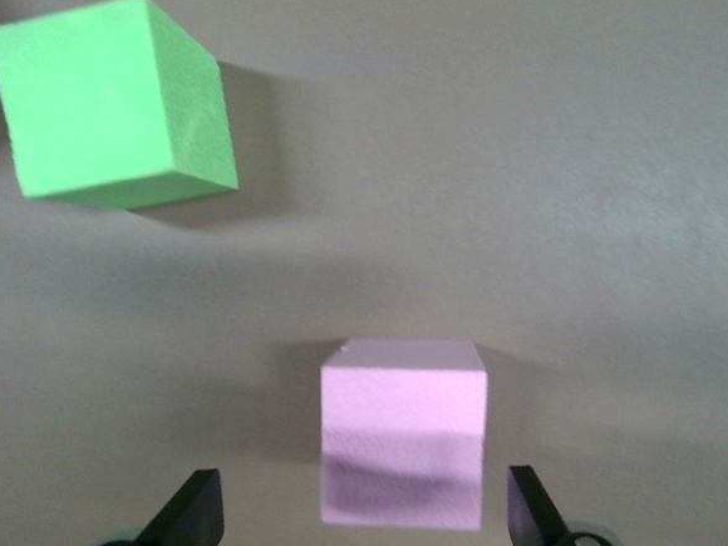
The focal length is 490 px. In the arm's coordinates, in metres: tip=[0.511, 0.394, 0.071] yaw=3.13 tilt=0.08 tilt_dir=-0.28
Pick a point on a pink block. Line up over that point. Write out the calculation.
Pink block: at (403, 432)
Going straight down, the gripper lands at: (366, 473)
Gap right in the picture: about 0.013 m
Gap up in the picture: about 0.015 m
Picture right, in the arm's axes = (cos(yaw), sin(yaw)) = (cos(3.13), sin(3.13)) = (-1.000, 0.012)
Picture up, in the arm's axes = (-sin(yaw), cos(yaw)) = (-0.012, -1.000)
Move = gap right * picture right + gap up * picture up = 0.013 * (-1.000, 0.012) + 0.015 * (-0.012, -1.000) = (-0.013, -0.015) m
Target = tip + move = (0.511, 0.394) + (-0.013, -0.015) = (0.498, 0.379) m
Length of the move = sqrt((-0.013)^2 + (-0.015)^2) = 0.01985 m
Lined up before moving (within 0.02 m)? 0.01985 < 0.02, so yes
